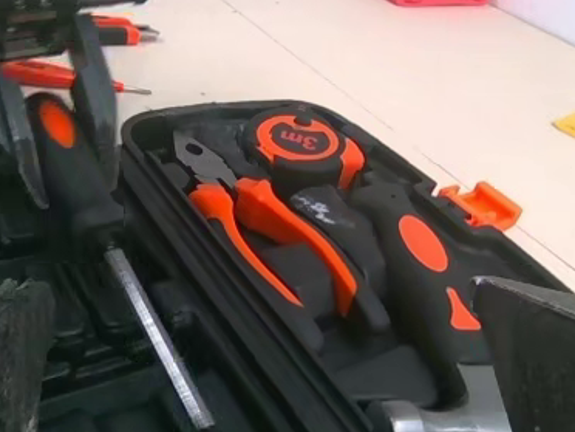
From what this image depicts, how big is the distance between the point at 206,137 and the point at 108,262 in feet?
0.424

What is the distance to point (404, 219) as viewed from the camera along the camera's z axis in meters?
0.295

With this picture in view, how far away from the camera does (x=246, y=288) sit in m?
0.238

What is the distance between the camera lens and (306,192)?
0.309 m

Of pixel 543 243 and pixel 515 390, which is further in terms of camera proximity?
pixel 543 243

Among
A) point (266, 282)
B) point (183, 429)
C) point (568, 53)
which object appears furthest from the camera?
point (568, 53)

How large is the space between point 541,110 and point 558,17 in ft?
0.861

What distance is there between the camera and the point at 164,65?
1.514 feet

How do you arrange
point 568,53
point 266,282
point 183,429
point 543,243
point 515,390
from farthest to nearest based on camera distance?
point 568,53 → point 543,243 → point 266,282 → point 183,429 → point 515,390

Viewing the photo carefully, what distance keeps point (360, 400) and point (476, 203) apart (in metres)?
0.157

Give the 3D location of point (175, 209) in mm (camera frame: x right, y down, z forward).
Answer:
(-50, -2, 270)

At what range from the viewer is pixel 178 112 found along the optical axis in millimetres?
341

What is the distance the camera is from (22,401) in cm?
7.8

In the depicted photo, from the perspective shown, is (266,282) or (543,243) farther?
(543,243)

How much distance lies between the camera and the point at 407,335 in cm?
25.2

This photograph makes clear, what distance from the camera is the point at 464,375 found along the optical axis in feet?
0.745

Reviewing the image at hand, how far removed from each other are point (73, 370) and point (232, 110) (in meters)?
0.197

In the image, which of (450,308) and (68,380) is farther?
(450,308)

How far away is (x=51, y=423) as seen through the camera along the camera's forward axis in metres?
0.180

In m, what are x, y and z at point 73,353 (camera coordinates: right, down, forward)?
(-0.073, 0.047, 0.202)

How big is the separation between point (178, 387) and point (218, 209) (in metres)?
0.102

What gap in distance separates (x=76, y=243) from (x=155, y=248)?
34mm

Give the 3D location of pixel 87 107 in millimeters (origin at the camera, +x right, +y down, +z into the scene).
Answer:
(-83, -45, 251)
